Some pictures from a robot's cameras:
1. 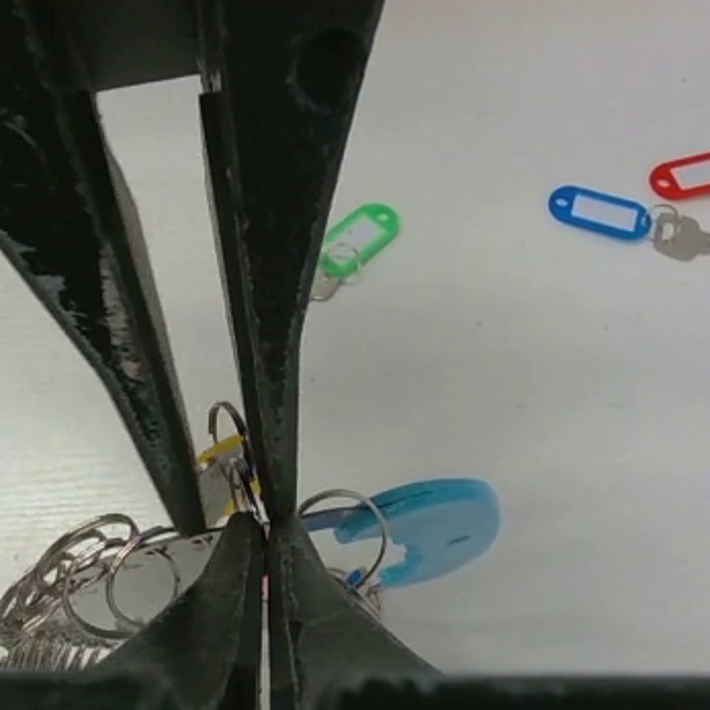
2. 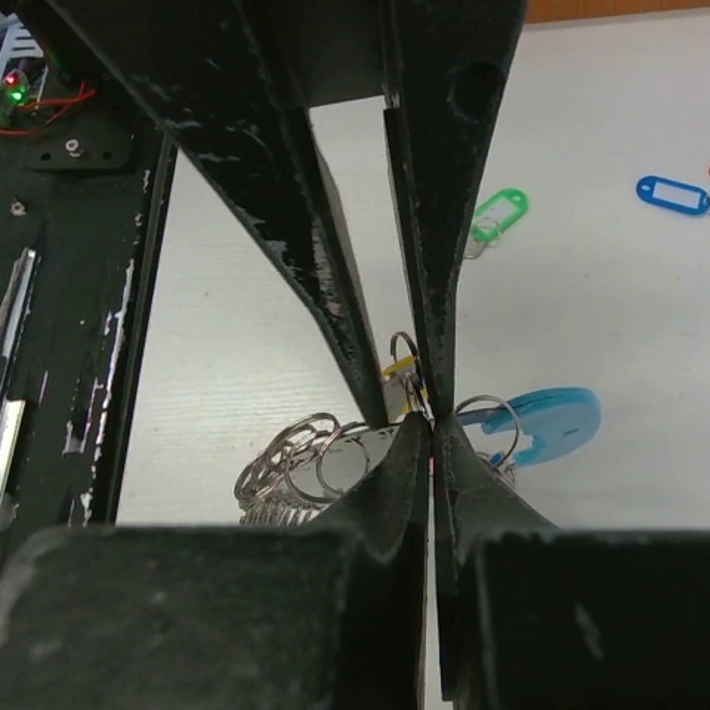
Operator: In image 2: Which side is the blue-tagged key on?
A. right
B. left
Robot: A
